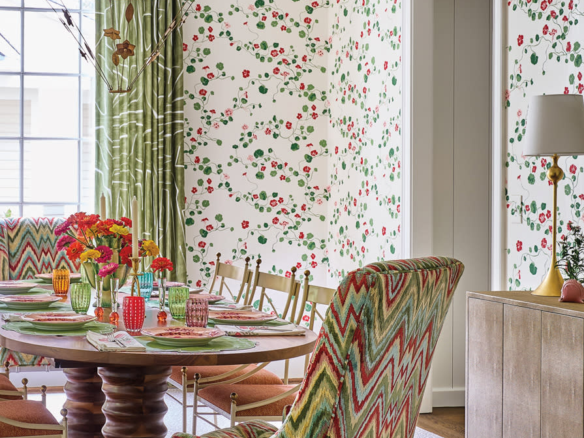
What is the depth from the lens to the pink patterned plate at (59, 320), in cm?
342.0
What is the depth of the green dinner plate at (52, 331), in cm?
324.6
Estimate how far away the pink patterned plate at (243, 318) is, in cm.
361.3
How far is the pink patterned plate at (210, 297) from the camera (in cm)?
429.3
